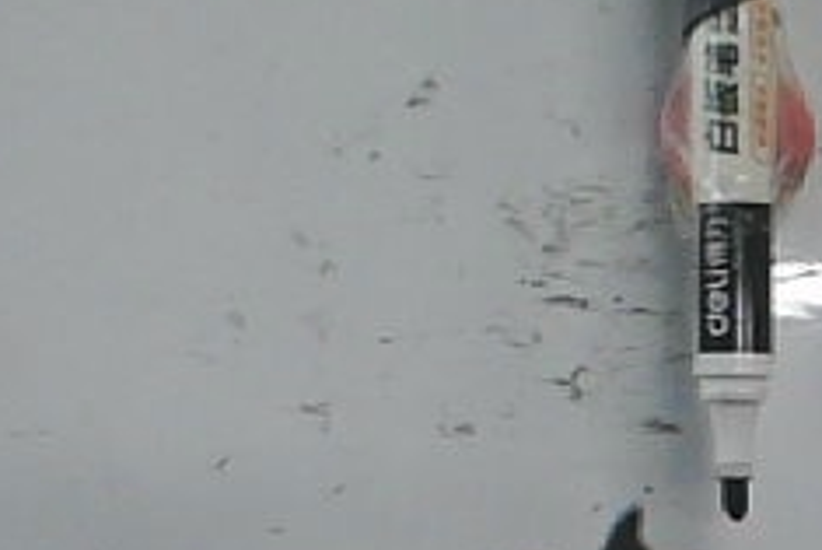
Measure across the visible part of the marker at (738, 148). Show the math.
Real span ≈ 2.9 cm
Opposite edges: (664, 155), (814, 141)
Span in the image = √((814 - 664)² + (155 - 141)²) = 151 px
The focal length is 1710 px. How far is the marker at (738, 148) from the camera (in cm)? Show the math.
Distance from the camera = focal length · real span / span in the image = 1710 · 2.9 / 151 = 32.8 cm
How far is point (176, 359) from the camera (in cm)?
34.4
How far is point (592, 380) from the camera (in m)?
0.341
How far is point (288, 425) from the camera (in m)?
0.342
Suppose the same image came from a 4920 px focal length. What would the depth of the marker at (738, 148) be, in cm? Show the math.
Distance from the camera = focal length · real span / span in the image = 4920 · 2.9 / 151 = 94.5 cm
